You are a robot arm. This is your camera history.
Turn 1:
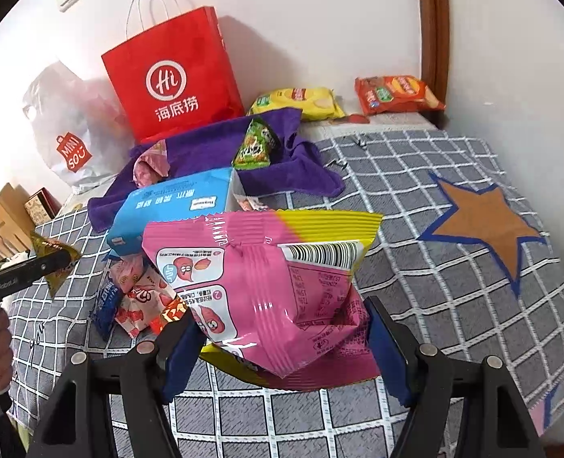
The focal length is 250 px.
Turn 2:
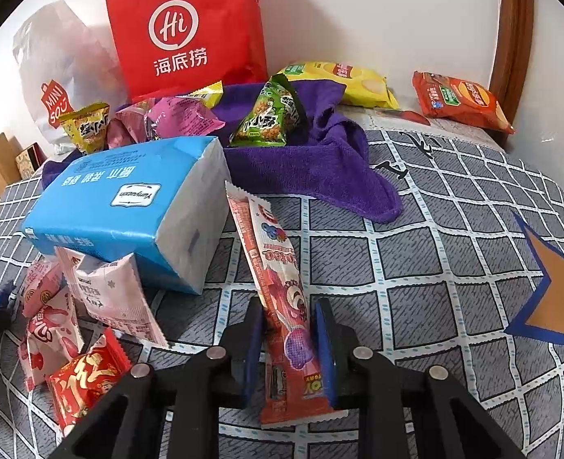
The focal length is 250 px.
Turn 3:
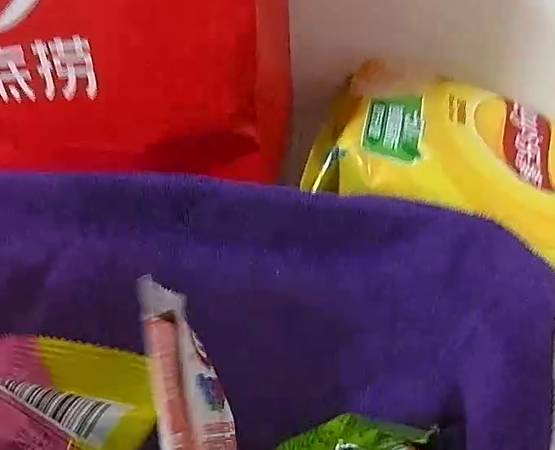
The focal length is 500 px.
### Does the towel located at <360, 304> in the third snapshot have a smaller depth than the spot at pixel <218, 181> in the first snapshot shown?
Yes.

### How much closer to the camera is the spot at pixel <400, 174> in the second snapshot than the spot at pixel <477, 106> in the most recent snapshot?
57 millimeters.

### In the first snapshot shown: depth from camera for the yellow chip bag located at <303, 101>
446 millimeters.

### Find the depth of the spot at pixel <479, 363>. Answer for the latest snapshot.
162 millimeters.

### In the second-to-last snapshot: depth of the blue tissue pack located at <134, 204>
103 millimeters.

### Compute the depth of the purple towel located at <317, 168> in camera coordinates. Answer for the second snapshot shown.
164 millimeters.

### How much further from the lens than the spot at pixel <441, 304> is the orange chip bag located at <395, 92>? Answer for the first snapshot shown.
266 millimeters.

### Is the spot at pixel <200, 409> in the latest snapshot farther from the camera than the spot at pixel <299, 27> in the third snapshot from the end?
No.

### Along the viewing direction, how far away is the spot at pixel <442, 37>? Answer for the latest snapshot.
267 millimeters.

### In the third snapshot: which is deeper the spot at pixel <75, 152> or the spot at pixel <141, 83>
The spot at pixel <75, 152>.

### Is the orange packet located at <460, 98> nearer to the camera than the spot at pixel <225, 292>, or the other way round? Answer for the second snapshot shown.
The spot at pixel <225, 292>.

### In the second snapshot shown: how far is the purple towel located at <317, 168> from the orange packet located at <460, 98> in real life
345 millimeters.

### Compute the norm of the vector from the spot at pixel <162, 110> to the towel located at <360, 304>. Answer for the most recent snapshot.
111 millimeters.

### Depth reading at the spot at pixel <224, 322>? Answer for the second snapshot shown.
120 millimeters.

